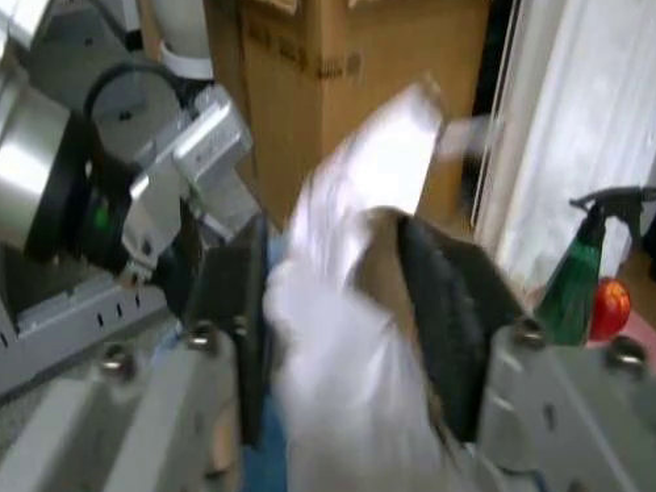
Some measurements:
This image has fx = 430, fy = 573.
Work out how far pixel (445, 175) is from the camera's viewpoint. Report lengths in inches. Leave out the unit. 33.3
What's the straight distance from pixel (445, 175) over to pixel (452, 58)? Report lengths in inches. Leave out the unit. 7.0
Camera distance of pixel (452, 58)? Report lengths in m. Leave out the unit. 0.731
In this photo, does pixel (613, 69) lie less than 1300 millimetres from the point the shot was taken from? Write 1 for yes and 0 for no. 1
